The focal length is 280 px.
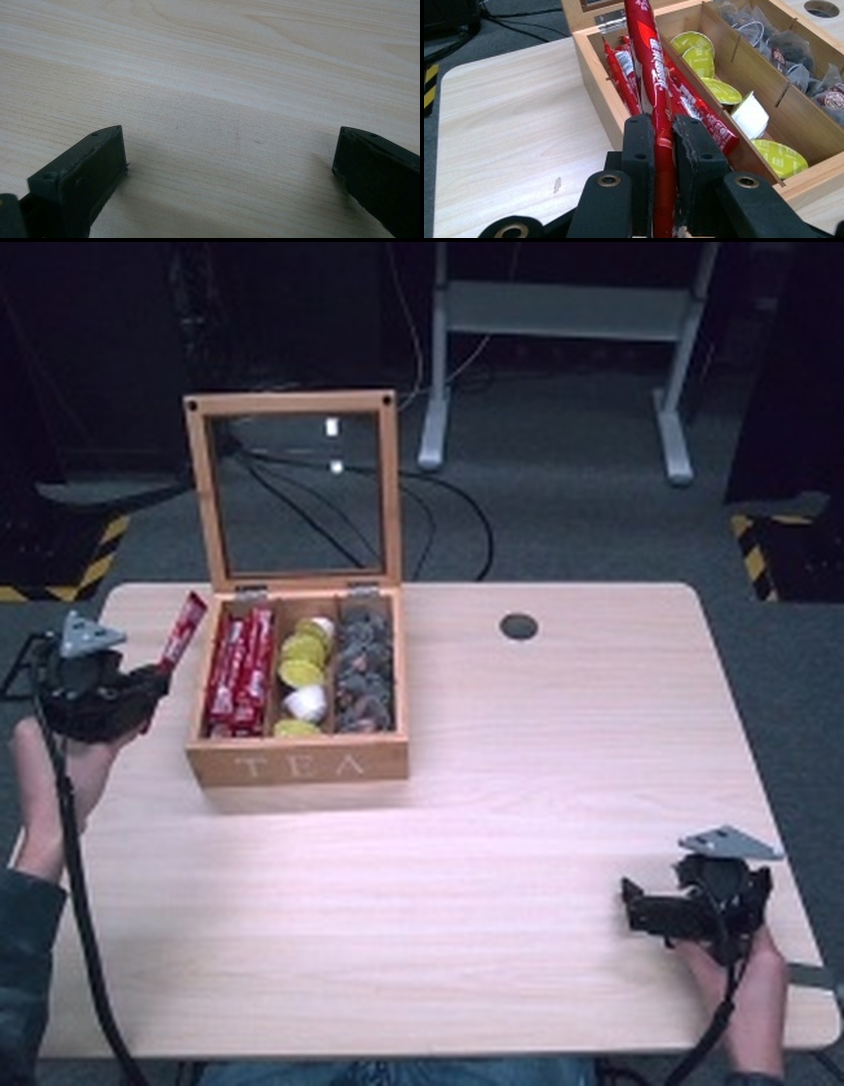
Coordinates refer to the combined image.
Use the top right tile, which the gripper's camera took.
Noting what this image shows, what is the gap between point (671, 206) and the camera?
8.1cm

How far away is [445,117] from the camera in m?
0.322

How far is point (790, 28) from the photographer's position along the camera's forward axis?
29.6cm

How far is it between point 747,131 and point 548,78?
0.243m

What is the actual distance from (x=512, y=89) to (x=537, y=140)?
3.49 inches

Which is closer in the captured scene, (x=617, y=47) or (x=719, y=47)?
(x=617, y=47)

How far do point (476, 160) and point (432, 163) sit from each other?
925 millimetres

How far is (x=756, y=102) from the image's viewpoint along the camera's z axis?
251 mm

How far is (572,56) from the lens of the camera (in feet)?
1.246

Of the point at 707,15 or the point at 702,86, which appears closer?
the point at 702,86

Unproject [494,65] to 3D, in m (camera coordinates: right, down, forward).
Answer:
(-0.186, -0.071, 0.374)

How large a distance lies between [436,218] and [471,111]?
124mm

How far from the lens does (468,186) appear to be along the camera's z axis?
267 mm

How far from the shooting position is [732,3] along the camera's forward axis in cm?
32.8

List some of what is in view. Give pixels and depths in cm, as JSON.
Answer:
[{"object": "tea box", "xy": [815, 176], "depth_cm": 18.1}]

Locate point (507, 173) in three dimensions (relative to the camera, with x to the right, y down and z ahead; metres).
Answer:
(-0.124, 0.054, 0.274)

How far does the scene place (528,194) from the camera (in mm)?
260

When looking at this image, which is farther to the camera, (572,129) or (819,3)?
(819,3)
